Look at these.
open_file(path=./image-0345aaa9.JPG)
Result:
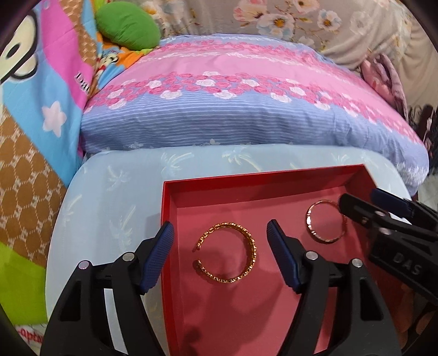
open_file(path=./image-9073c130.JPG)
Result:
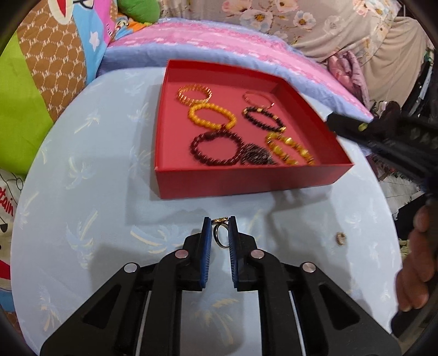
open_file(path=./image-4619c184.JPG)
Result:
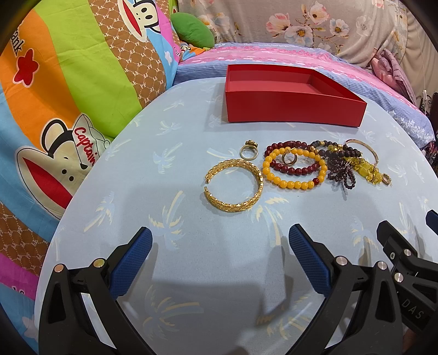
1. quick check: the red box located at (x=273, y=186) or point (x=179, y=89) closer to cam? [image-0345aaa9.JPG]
red box located at (x=273, y=186)
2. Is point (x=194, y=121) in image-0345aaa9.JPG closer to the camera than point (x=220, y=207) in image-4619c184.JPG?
no
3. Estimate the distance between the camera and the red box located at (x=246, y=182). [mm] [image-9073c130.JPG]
150
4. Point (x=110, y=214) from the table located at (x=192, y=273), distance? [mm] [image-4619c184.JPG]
110
